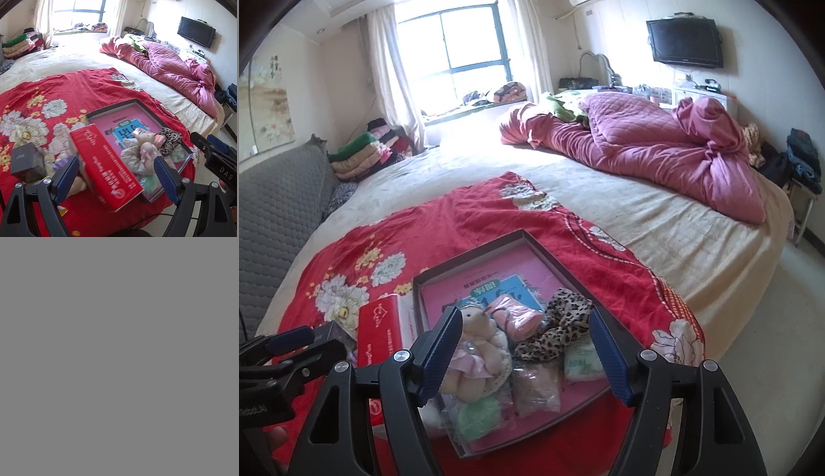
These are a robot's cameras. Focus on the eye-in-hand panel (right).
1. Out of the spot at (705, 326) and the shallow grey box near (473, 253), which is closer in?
the spot at (705, 326)
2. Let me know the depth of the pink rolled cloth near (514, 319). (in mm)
about 249 mm
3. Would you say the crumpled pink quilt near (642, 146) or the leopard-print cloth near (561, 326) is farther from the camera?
the crumpled pink quilt
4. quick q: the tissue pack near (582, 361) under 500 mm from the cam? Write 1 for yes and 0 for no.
1
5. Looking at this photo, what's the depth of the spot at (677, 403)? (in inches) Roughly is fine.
about 8 in
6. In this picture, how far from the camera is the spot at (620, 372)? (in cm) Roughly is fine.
about 7 cm
